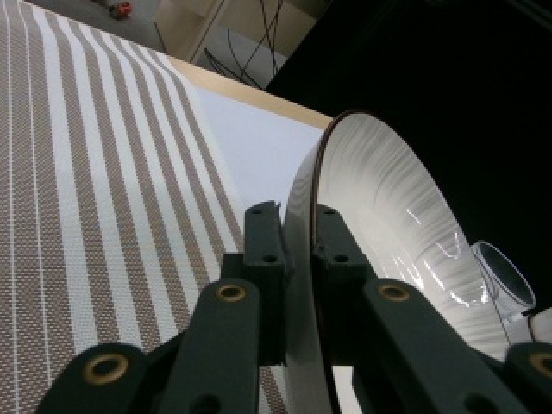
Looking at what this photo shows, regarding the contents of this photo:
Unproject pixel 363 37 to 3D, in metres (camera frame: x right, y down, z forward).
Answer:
(0.349, -0.683, 1.515)

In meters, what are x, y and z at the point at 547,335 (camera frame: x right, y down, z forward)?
(0.185, 0.088, 0.261)

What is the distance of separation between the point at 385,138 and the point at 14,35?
1.020 ft

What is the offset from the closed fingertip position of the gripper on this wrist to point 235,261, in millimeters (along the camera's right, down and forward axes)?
(-14, 5, -24)

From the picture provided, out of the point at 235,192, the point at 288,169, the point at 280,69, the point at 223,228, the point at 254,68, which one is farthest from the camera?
the point at 254,68

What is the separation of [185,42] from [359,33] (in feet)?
2.712

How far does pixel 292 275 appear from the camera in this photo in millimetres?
87

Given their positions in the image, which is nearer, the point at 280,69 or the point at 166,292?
the point at 166,292

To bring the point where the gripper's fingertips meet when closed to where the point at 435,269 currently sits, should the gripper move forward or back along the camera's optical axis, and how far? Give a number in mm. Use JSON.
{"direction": "forward", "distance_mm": 90}

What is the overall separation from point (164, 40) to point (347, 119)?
2.094 meters

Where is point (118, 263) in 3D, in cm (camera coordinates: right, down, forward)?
(-9.6, 3.4, 22.2)

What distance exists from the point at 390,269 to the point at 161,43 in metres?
2.119

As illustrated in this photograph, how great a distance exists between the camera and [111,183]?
0.258 m

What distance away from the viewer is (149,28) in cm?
202.0

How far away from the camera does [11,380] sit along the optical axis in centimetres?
15.5

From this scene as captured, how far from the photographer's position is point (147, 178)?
0.283m

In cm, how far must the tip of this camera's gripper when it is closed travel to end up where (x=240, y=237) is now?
19.3

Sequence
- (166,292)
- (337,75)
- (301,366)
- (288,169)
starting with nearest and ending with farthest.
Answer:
1. (301,366)
2. (166,292)
3. (288,169)
4. (337,75)

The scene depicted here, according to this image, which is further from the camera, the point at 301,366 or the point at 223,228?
the point at 223,228

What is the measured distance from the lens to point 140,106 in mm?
337

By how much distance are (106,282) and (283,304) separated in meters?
0.163

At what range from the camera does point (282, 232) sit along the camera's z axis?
10.0 cm

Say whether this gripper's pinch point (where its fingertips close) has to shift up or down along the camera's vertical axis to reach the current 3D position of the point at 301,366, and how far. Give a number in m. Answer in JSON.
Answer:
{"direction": "down", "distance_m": 0.025}

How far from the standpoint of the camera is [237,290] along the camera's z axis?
7.2 cm

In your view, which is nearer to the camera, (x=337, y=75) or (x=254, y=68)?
(x=337, y=75)

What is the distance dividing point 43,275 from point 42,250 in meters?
0.015

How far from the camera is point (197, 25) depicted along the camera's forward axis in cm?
171.8
